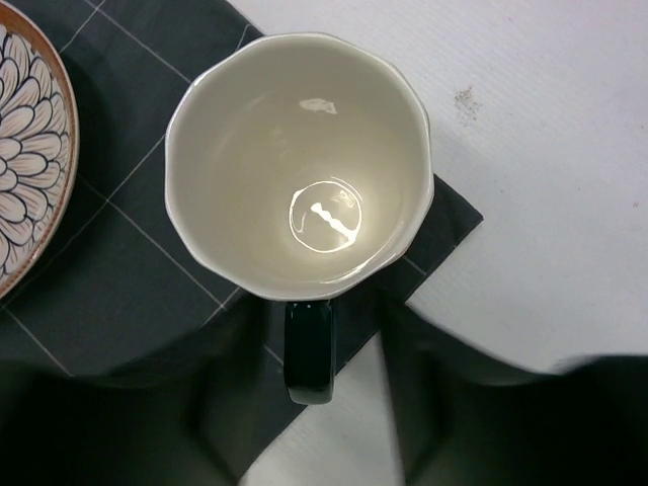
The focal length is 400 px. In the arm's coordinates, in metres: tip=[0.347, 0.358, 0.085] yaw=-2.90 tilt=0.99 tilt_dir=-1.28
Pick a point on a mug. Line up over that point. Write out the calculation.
Mug: at (300, 182)
Going straight down, the gripper lands at: (320, 297)
Offset right in the image ≈ -0.006 m
Offset up in the image ≈ 0.041 m
Image right, in the arm's axes = (cos(yaw), sin(yaw)) = (cos(-2.90), sin(-2.90)) = (-0.971, -0.239)
Image up, in the arm's axes = (-sin(yaw), cos(yaw)) = (0.239, -0.971)
Move = offset right × image right + offset up × image up = -0.006 × (-0.971, -0.239) + 0.041 × (0.239, -0.971) = (0.016, -0.038) m
New position = tip + move = (0.347, 0.358) + (0.016, -0.038) = (0.363, 0.320) m
Length of the move = √(0.016² + (-0.038)²) = 0.041 m
Lined up to begin with (within 0.02 m)? 0.041 ≥ 0.02, so no
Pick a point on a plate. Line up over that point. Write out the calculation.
Plate: at (38, 118)
Going straight down, the gripper lands at: (320, 297)
Offset right in the image ≈ -0.177 m
Offset up in the image ≈ 0.108 m
Image right, in the arm's axes = (cos(yaw), sin(yaw)) = (cos(-2.90), sin(-2.90)) = (-0.971, -0.239)
Image up, in the arm's axes = (-sin(yaw), cos(yaw)) = (0.239, -0.971)
Move = offset right × image right + offset up × image up = -0.177 × (-0.971, -0.239) + 0.108 × (0.239, -0.971) = (0.198, -0.063) m
New position = tip + move = (0.347, 0.358) + (0.198, -0.063) = (0.545, 0.295) m
Length of the move = √(0.198² + (-0.063)²) = 0.208 m
Lined up to begin with (within 0.02 m)? 0.208 ≥ 0.02, so no
